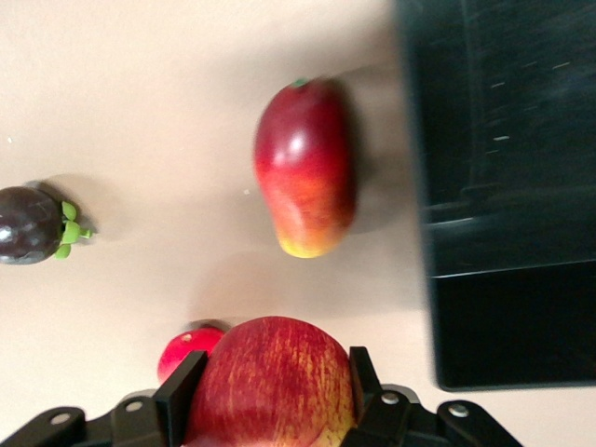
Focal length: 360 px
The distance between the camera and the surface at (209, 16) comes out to 8.7 in.
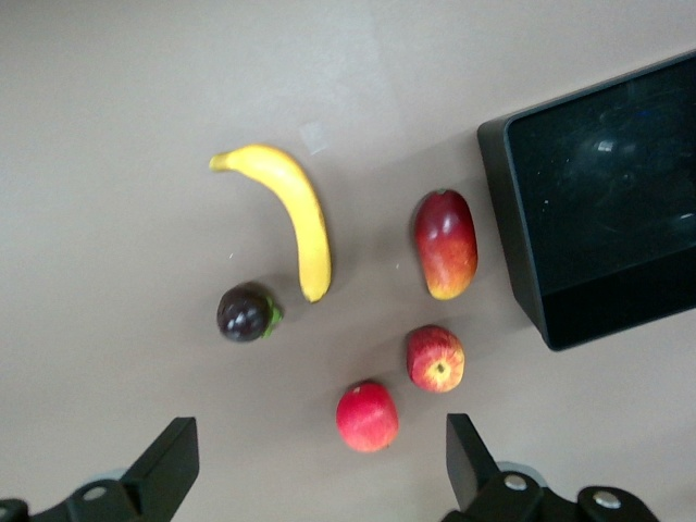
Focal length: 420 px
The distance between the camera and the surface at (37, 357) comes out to 20.0 in.
